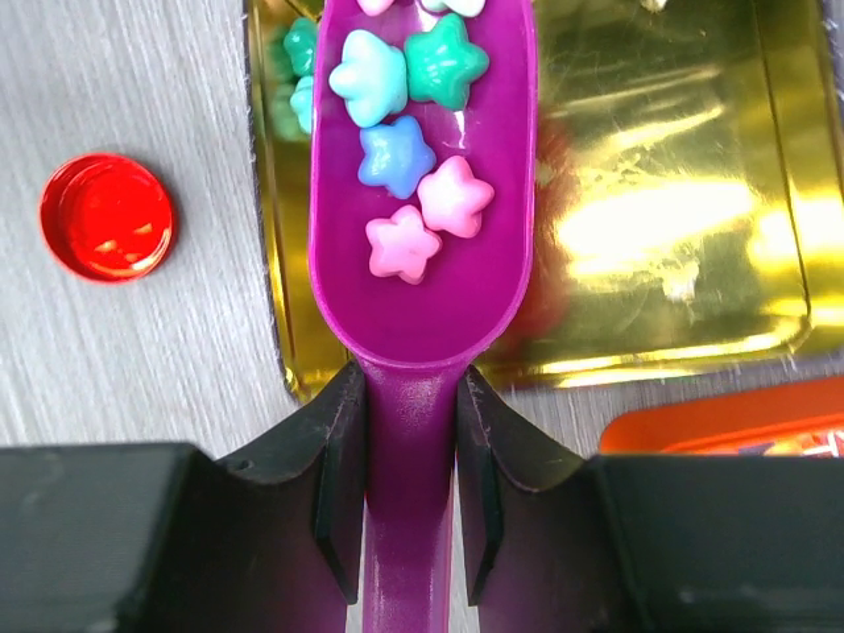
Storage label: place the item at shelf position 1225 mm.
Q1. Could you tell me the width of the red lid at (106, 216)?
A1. 6.8 cm.

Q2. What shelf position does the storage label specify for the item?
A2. The storage label specifies a shelf position of 1225 mm.

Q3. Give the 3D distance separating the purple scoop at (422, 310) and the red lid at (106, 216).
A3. 21.8 cm.

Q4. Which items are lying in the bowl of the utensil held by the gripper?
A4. Small star-shaped pieces

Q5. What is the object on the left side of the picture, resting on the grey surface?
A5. A small round red cap

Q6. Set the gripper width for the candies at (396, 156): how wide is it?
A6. 2.0 cm.

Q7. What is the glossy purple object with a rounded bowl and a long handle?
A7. It is a purple scoop or spoon.

